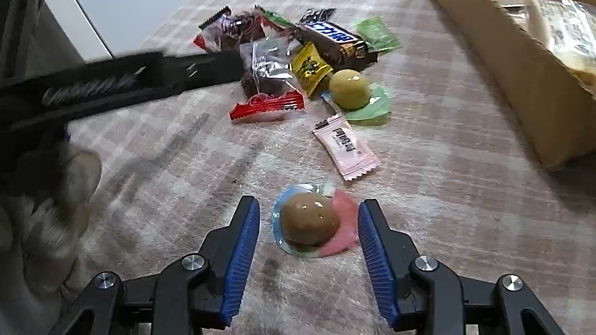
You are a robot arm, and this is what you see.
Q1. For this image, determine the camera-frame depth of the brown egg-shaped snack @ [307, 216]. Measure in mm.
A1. 136

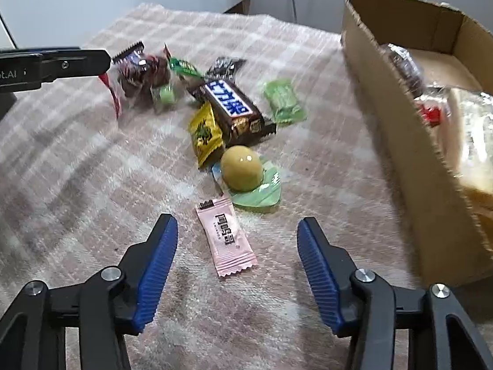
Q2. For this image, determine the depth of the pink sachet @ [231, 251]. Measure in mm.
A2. 141

